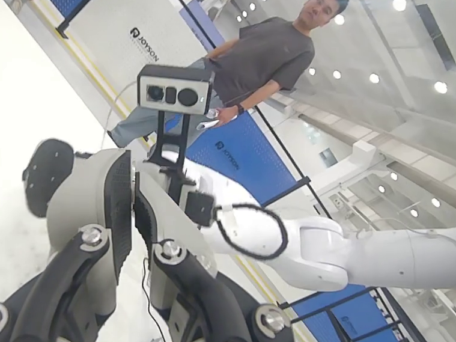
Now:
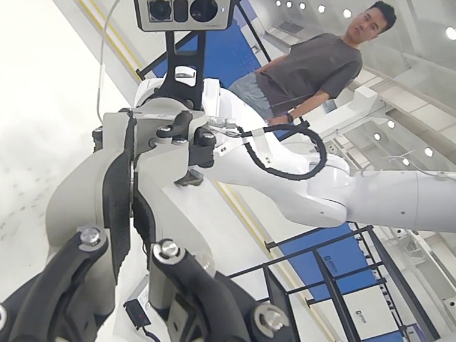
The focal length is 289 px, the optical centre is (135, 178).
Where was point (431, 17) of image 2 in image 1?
[418, 74]
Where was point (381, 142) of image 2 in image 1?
[386, 195]
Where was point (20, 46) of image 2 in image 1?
[38, 122]
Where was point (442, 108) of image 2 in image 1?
[442, 158]
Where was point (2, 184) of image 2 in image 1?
[19, 246]
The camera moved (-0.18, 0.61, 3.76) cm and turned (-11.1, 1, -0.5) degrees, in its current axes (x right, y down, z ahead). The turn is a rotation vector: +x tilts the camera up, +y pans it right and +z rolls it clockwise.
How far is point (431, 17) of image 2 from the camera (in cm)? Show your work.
In image 1: (418, 74)
Lens distortion: too large to triangulate
Depth by eye ≈ 357.2 cm
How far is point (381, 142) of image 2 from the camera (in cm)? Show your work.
In image 1: (386, 195)
Lens distortion: too large to triangulate
Depth by eye ≈ 488.8 cm
